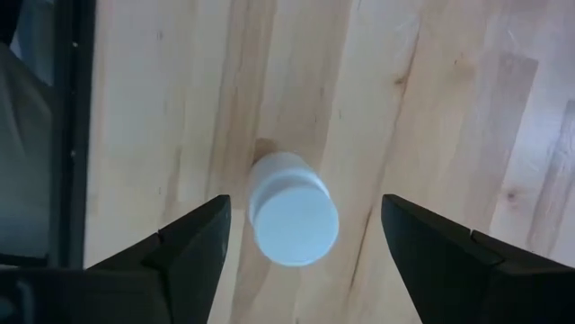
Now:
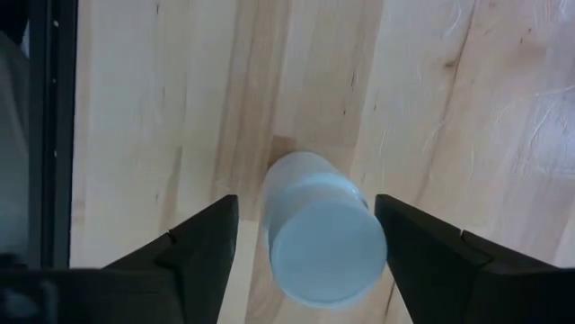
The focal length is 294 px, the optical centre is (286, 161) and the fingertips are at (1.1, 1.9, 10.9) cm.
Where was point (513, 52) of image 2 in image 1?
[450, 72]
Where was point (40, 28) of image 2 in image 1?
[62, 49]
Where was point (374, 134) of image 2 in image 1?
[339, 137]
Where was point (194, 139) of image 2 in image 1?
[192, 141]
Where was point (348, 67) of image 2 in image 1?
[318, 80]
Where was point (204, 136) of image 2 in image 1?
[200, 138]
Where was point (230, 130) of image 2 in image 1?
[222, 133]
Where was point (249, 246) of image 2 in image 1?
[237, 230]
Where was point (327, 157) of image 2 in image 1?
[301, 156]
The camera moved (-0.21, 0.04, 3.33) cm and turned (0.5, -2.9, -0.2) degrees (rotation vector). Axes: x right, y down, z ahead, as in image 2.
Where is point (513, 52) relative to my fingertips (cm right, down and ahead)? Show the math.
In image 1: (450, 72)
Lens distortion: small
Without the rotation = (450, 72) rotated by (-0.5, 2.9, 0.2) degrees = (470, 73)
Parallax in x = 470 - 513 = -43 px
Pixels from centre = 470 - 286 = 184 px
Depth = (focal length × move right - pixels from centre × move ahead) / parallax = (294 × (-0.21) - 184 × 3.33) / (-43) = (-61.74 - 612.72) / (-43) = -674.46 / (-43) = 15.7 cm
Right of the camera ≈ 12.3 cm
Down from the camera ≈ -5.9 cm
From the fingertips = (right, down, depth) - fingertips = (12.3, -5.9, 15.7) - (1.1, 1.9, 10.9) = (11.2, -7.8, 4.8) cm
Between the fingers? no
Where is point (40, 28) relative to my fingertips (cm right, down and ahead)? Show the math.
In image 1: (62, 49)
Lens distortion: small
Without the rotation = (62, 49) rotated by (-0.5, 2.9, 0.2) degrees = (86, 55)
Parallax in x = 86 - 40 = 46 px
Pixels from centre = 86 - 286 = -200 px
Depth = (focal length × move right - pixels from centre × move ahead) / parallax = (294 × (-0.21) - (-200) × 3.33) / 46 = (-61.74 - (-666)) / 46 = 604.26 / 46 = 13.1 cm
Right of the camera ≈ -11.1 cm
Down from the camera ≈ -6.0 cm
From the fingertips = (right, down, depth) - fingertips = (-11.1, -6.0, 13.1) - (1.1, 1.9, 10.9) = (-12.2, -7.9, 2.2) cm
Between the fingers? no
